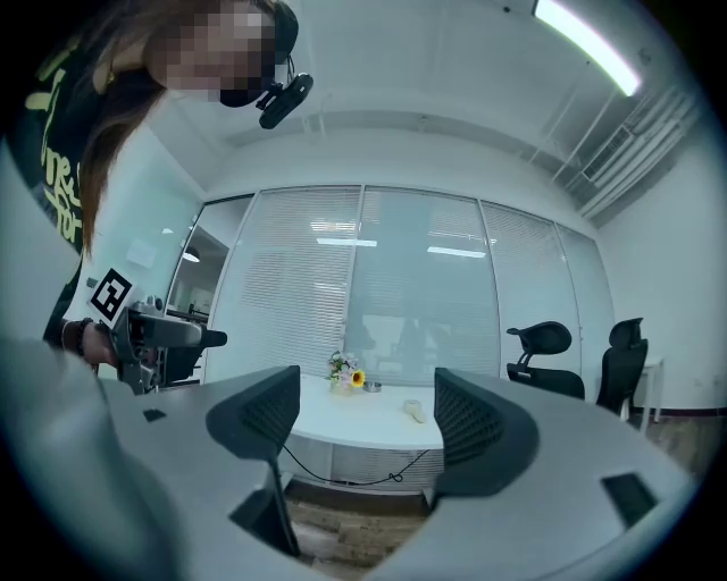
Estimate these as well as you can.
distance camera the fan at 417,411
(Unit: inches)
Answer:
20.6 in.
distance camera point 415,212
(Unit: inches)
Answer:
52.4 in.
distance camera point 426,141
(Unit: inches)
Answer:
65.3 in.
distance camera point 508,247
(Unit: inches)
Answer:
47.2 in.
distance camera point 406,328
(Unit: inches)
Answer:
41.7 in.
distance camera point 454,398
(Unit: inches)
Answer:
2.6 in.
